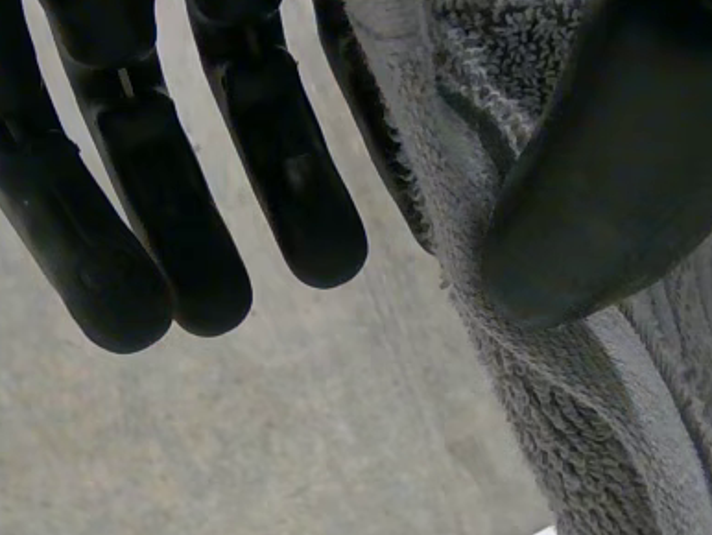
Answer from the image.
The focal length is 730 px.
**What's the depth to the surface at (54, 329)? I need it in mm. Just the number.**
629

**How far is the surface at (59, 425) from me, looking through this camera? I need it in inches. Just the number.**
24.0

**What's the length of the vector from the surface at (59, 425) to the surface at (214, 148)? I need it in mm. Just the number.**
302

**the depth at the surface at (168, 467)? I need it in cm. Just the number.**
63.5

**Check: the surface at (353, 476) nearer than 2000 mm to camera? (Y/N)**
Y.

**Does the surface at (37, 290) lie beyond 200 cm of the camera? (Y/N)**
N.

